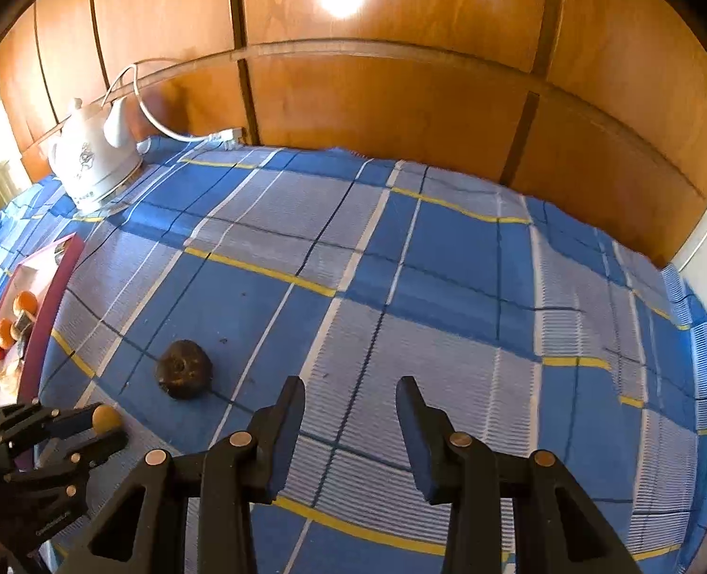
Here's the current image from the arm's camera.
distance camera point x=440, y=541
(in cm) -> It's roughly 11.6 cm from the lens.
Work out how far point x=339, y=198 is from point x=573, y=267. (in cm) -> ~27.0 cm
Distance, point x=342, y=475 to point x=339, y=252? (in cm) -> My estimate is 17.8 cm.
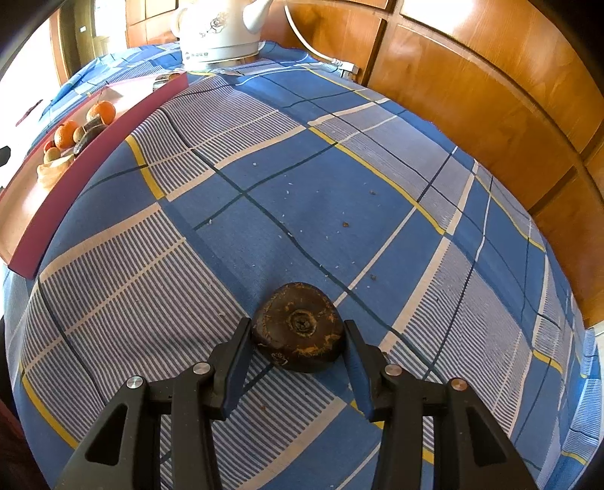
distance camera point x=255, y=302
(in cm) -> It's roughly 12.4 cm from the lens.
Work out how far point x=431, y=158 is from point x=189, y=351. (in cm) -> ~29.9 cm
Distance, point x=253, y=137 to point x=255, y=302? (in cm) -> My estimate is 15.0 cm.
